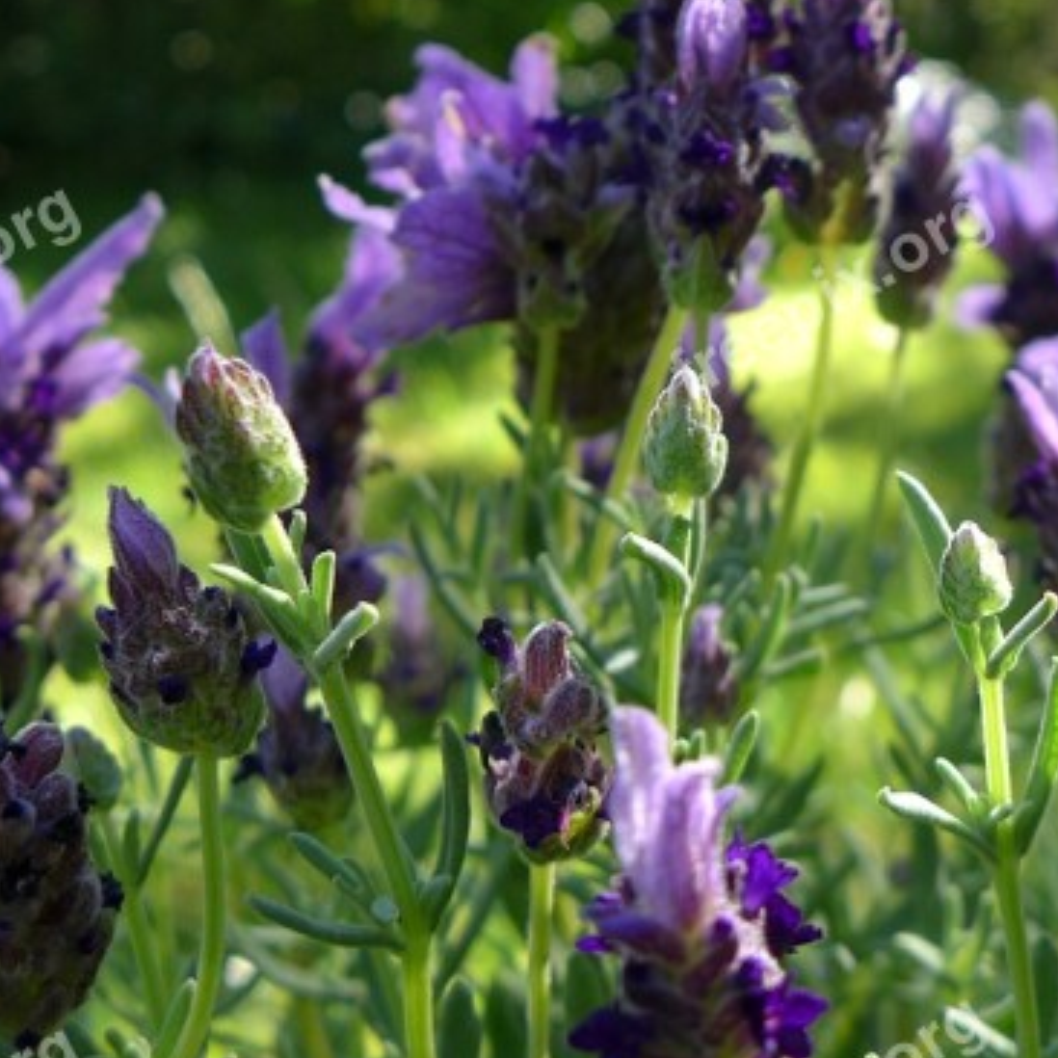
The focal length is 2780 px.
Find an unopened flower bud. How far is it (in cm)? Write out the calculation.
Pixel: (177, 646)
Opposite edges: (114, 489), (226, 755)
Span in pixels = √((226 - 114)² + (755 - 489)²) = 289 px
Actual span ≈ 2.0 cm
Depth = focal length × actual span / span in pixels = 2780 × 2.0 / 289 = 19.2 cm
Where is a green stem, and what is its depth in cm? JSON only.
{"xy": [1013, 920], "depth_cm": 19.5}
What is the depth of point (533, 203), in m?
0.238
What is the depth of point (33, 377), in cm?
25.5
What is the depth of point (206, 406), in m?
0.187
